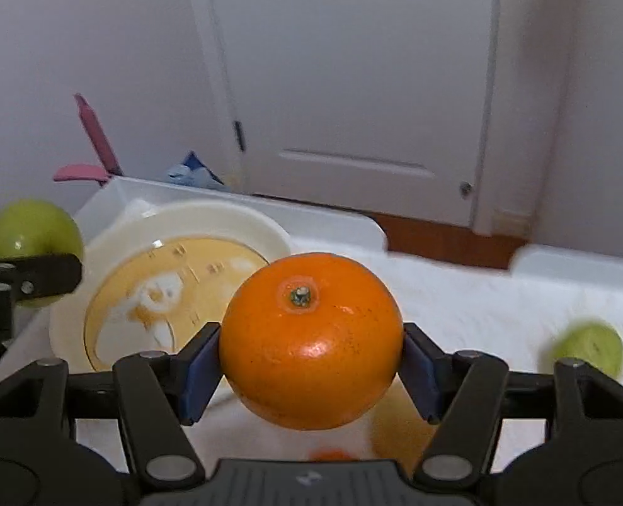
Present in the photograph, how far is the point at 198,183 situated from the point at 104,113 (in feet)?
0.95

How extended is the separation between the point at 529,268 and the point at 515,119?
3.064 feet

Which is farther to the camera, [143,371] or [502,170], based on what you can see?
[502,170]

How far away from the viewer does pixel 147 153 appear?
116.3 cm

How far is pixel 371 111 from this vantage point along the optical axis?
1.26m

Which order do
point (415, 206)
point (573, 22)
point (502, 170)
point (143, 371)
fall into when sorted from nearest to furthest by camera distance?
point (143, 371), point (573, 22), point (502, 170), point (415, 206)

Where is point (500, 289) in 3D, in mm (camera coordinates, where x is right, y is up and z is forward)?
(146, -29, 343)

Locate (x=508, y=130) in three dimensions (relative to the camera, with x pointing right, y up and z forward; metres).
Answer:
(0.525, 0.320, 1.144)

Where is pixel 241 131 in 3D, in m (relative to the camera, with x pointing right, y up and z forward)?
(-0.225, 0.389, 1.465)

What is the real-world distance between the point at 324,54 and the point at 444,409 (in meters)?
1.22

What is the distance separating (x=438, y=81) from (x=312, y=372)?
3.798 ft

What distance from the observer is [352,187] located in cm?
147.8

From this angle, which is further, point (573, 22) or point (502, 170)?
point (502, 170)

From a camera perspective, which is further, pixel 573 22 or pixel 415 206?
pixel 415 206

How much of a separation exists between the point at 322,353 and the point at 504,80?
45.05 inches

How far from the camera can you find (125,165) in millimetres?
1094

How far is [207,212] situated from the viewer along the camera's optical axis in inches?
15.64

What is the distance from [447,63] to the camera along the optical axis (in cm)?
107.8

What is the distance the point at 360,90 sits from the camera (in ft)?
4.01

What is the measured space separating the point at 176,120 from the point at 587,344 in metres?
1.22

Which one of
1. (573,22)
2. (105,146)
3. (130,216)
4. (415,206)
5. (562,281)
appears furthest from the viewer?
(415,206)

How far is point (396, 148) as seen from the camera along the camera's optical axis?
1318mm

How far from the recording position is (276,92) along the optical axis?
4.316 feet
